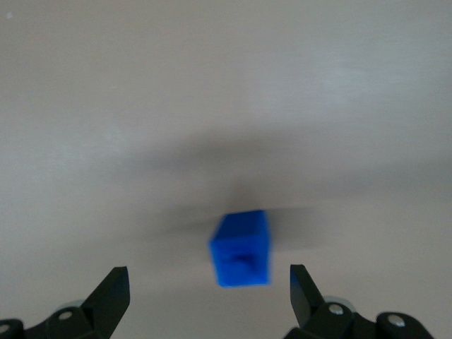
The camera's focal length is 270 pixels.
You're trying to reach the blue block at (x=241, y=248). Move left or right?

The blue block at (x=241, y=248) is positioned to the gripper's right.

